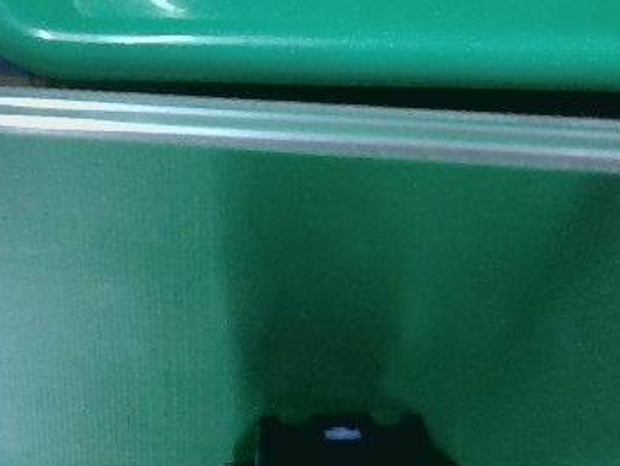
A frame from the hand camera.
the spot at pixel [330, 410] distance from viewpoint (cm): 15.0
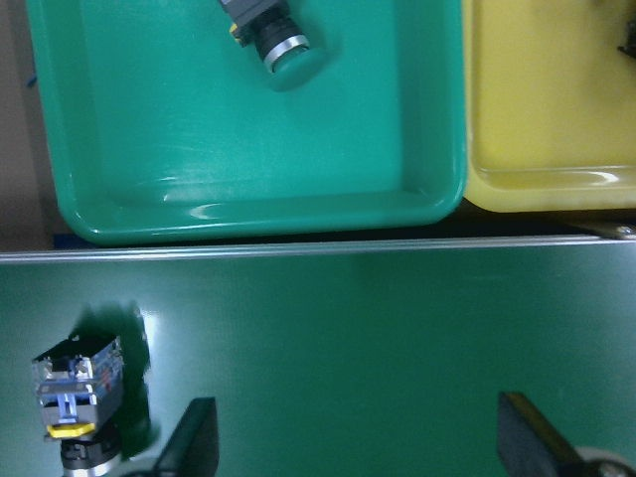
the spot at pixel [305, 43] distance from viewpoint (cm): 26.3
